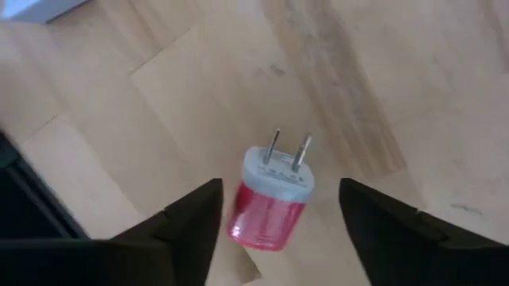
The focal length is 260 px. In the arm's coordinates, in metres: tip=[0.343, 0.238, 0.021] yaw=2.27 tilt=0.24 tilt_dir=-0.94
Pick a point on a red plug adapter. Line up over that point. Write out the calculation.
Red plug adapter: at (270, 208)
Spot straight below the gripper: (281, 189)
Gap right in the image ≈ -0.001 m
Gap up in the image ≈ 0.000 m
Image right, in the arm's axes = (cos(yaw), sin(yaw)) = (cos(2.27), sin(2.27)) = (-0.644, 0.765)
Image up, in the arm's axes = (-sin(yaw), cos(yaw)) = (-0.765, -0.644)
Move = gap right × image right + gap up × image up = -0.001 × (-0.644, 0.765) + 0.000 × (-0.765, -0.644) = (0.001, -0.001) m
Goal = tip + move = (0.343, 0.238) + (0.001, -0.001) = (0.344, 0.237) m
Length of the move = √(0.001² + (-0.001)²) = 0.001 m
Lined up to begin with (within 0.02 m)? 0.001 < 0.02, so yes
